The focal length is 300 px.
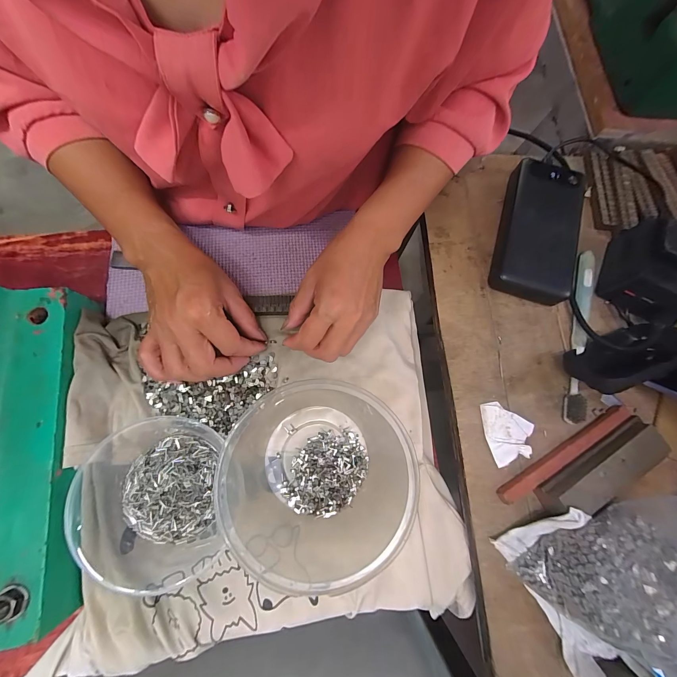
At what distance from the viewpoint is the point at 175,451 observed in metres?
0.26

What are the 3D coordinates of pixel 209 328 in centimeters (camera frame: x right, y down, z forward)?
(-10.4, -0.8, 24.1)

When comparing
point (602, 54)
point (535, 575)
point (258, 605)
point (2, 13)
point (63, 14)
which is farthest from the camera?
point (602, 54)

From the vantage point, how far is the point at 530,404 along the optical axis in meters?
0.28

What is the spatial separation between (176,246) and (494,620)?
1.315ft

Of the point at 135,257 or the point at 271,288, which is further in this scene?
the point at 271,288

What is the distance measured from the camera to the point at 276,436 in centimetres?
29.1

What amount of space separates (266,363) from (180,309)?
3.75 inches

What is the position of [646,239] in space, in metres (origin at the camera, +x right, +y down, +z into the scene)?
(0.299, -0.097, 0.291)

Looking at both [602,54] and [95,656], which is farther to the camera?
[602,54]

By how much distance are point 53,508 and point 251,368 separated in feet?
0.57

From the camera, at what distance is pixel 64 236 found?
0.33 meters

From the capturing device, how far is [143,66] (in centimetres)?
15.4

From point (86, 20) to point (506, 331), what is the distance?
356 mm

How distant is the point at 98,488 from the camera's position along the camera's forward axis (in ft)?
0.83

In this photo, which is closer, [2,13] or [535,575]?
[2,13]

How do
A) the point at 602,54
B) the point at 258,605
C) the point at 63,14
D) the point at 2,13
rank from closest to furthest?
1. the point at 63,14
2. the point at 2,13
3. the point at 258,605
4. the point at 602,54

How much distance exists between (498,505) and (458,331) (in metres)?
0.16

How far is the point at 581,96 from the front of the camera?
460mm

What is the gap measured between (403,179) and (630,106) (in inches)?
17.07

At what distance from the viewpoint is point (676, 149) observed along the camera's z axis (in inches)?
14.23

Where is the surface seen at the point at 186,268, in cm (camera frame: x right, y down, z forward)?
(-12.5, -5.7, 24.5)

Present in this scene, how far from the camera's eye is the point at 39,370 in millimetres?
240
